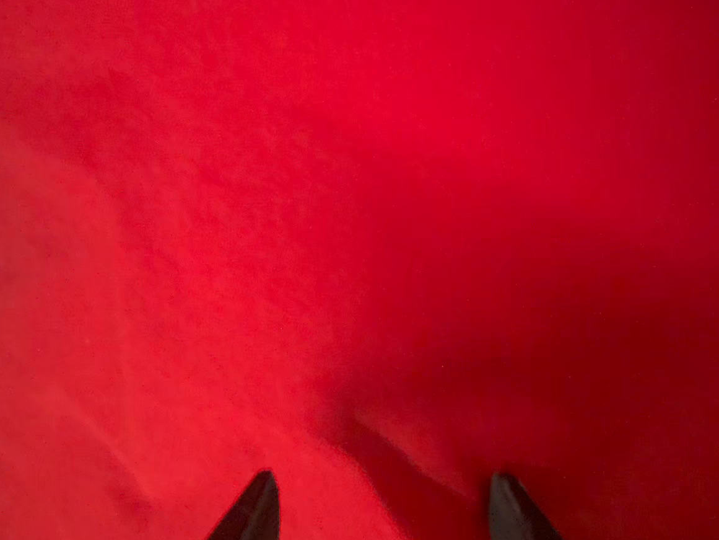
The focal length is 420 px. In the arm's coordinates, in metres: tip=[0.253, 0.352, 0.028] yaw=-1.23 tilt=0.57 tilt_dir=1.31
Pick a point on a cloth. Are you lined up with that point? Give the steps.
Cloth: pixel (446, 184)
Where the gripper would land: (401, 469)
Offset right in the image ≈ 0.010 m
Offset up in the image ≈ 0.065 m
Image right, in the arm's axes = (cos(yaw), sin(yaw)) = (cos(-1.23), sin(-1.23)) = (0.334, -0.942)
Image up, in the arm's axes = (-sin(yaw), cos(yaw)) = (0.942, 0.334)
Move = offset right · image right + offset up · image up = 0.010 · (0.334, -0.942) + 0.065 · (0.942, 0.334) = (0.065, 0.012) m
Goal = tip + move = (0.253, 0.352) + (0.065, 0.012) = (0.318, 0.364) m
Distance to move = √(0.065² + 0.012²) = 0.066 m
Lined up (within 0.02 m)? 0.066 ≥ 0.02, so no
